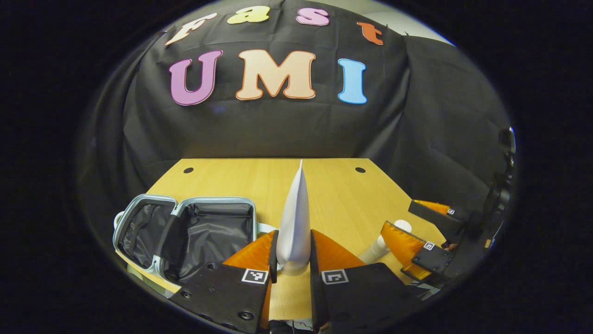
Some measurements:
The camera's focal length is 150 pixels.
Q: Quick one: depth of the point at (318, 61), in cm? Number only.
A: 49
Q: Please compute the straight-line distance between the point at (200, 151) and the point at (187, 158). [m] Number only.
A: 0.12
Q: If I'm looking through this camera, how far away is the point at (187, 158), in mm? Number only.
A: 676
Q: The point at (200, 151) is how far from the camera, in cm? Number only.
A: 66
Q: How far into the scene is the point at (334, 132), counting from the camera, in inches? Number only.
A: 28
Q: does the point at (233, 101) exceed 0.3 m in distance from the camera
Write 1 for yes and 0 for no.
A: 1
